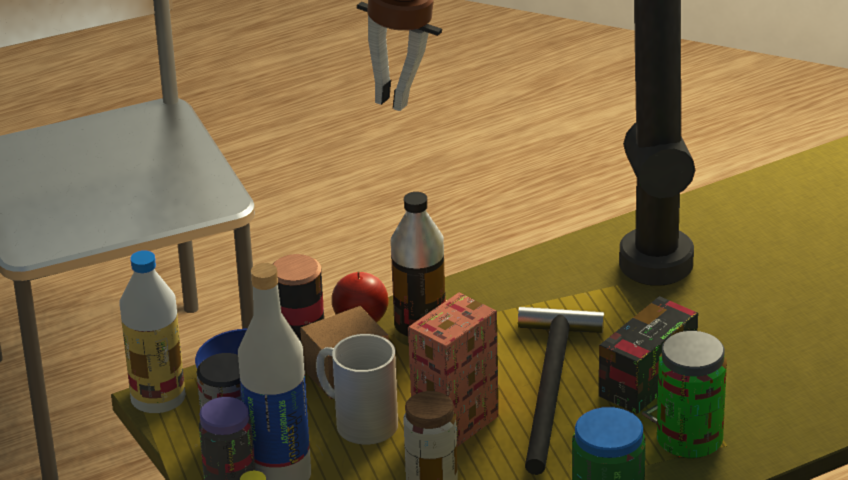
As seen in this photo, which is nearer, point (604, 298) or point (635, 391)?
point (635, 391)

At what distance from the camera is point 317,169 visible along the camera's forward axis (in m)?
5.249

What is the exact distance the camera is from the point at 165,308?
315.2 centimetres

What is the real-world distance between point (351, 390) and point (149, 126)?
1.514 metres

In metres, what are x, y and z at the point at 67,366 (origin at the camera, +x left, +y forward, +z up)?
(0.653, 4.726, -0.232)

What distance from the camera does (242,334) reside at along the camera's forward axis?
3.313 metres

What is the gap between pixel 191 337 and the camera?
478.9cm

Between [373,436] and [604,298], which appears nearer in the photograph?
[373,436]

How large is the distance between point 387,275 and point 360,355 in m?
1.758

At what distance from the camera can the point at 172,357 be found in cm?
319.5

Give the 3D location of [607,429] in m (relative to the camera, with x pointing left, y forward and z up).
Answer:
(-0.213, 2.996, -0.220)

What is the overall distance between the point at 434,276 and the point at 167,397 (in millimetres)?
370

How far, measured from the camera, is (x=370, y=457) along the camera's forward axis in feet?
10.317

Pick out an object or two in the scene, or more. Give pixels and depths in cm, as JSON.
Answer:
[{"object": "jar", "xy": [226, 439], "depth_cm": 300.6}, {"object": "bottle", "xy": [274, 384], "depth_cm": 300.1}]

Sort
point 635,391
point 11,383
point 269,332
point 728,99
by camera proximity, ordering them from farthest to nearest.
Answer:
point 728,99
point 11,383
point 635,391
point 269,332

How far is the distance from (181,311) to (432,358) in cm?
183.4

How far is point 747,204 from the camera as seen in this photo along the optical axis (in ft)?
11.732

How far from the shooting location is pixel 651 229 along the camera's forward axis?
339.5cm
